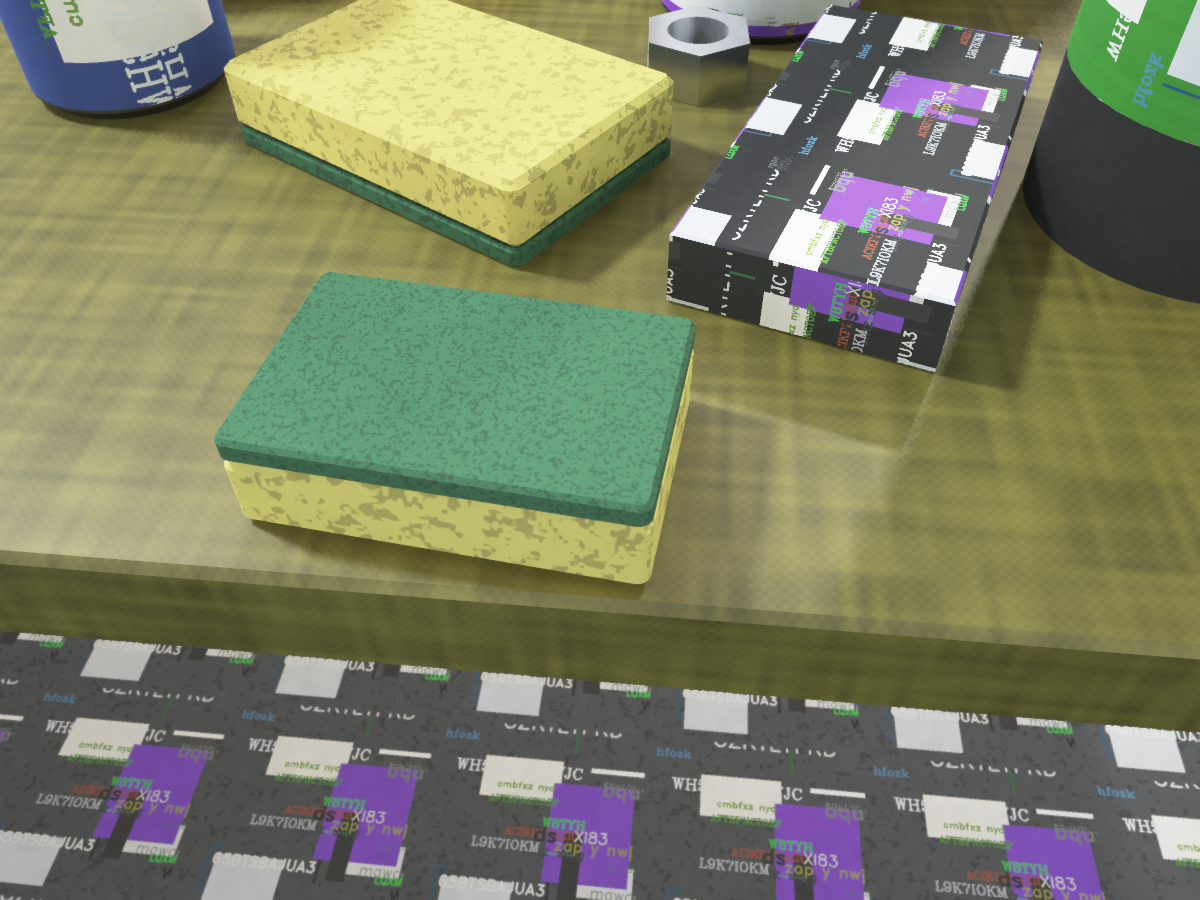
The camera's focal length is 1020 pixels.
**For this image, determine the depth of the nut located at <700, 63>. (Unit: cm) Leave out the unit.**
32

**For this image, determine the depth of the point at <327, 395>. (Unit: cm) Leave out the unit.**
20

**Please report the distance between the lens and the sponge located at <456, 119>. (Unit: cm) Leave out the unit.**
27

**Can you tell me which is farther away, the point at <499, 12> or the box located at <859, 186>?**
point at <499, 12>

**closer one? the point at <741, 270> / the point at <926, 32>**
point at <741, 270>

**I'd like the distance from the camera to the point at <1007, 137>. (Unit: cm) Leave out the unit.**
27

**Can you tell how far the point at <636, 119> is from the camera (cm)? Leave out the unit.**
28

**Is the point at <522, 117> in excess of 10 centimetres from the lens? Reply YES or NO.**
YES.

